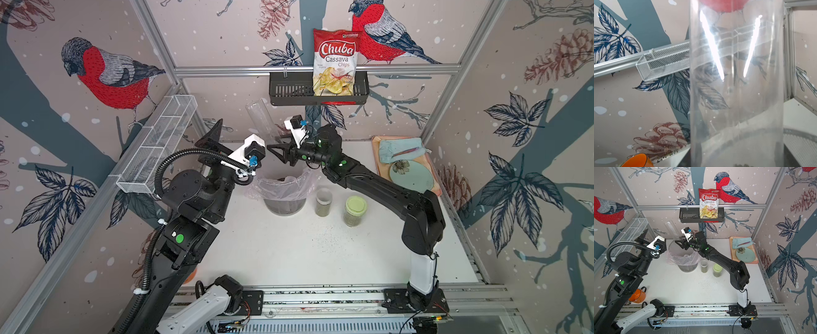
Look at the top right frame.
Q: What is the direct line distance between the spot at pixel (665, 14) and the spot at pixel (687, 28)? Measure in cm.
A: 7.5 centimetres
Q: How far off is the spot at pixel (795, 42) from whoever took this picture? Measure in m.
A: 0.511 metres
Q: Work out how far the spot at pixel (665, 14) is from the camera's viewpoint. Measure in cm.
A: 47.3 centimetres
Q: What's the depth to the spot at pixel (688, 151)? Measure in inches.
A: 3.7 inches
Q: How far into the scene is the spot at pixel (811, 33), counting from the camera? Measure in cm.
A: 41.9 centimetres
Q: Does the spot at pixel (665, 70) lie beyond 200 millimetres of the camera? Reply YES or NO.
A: YES
